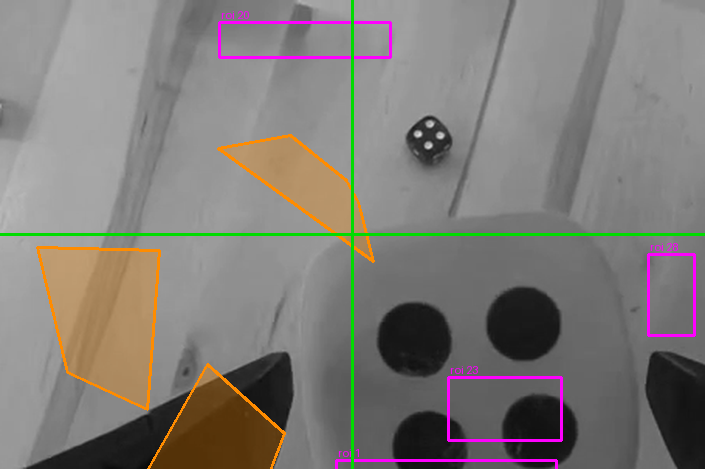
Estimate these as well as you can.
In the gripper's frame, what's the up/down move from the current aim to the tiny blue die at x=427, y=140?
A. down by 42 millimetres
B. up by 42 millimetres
B
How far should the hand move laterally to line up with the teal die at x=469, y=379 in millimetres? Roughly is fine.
left by 1 millimetre
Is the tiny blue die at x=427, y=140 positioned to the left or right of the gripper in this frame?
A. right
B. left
B
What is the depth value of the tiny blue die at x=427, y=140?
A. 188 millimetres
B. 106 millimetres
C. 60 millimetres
A
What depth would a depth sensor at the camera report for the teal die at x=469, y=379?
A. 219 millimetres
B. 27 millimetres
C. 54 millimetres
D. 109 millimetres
D
